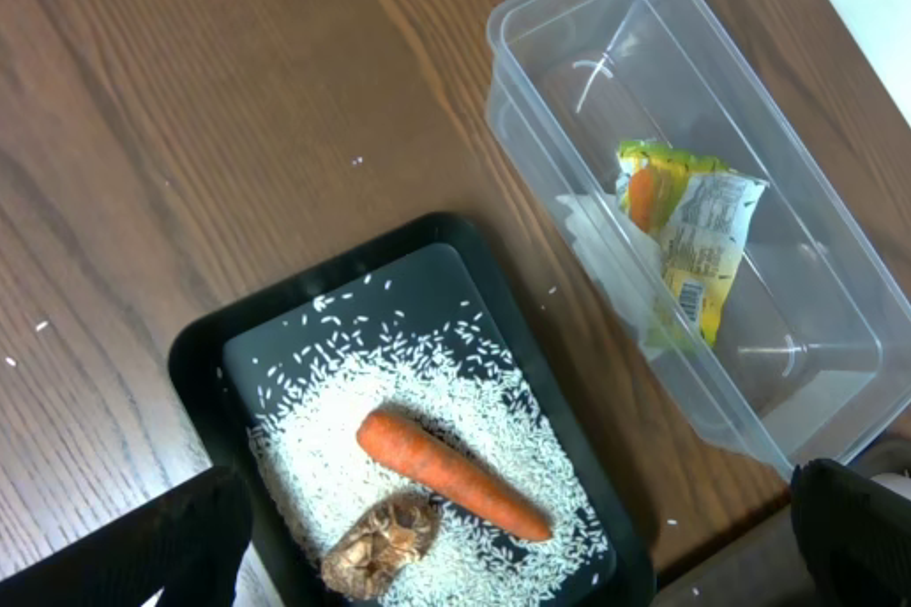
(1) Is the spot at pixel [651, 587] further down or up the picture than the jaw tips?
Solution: The spot at pixel [651, 587] is further down in the picture.
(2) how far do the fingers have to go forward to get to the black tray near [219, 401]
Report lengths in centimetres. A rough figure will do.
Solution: I'd say 20 cm.
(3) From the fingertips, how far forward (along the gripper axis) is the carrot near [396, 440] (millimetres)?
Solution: Still 189 mm.
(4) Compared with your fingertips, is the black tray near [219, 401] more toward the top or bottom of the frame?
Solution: The black tray near [219, 401] is closer to the top edge than the fingertips.
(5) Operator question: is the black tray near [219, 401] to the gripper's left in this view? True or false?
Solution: True.
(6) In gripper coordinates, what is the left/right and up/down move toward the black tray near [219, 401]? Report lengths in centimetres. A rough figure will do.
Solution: Move 18 cm to the left and 13 cm down.
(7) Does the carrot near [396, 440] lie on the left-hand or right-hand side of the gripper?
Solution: I'd say left.
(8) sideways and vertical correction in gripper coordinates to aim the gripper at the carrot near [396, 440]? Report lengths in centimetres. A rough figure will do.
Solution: The alignment correction needed for the carrot near [396, 440] in the gripper's frame is 7 cm to the left and 15 cm down.
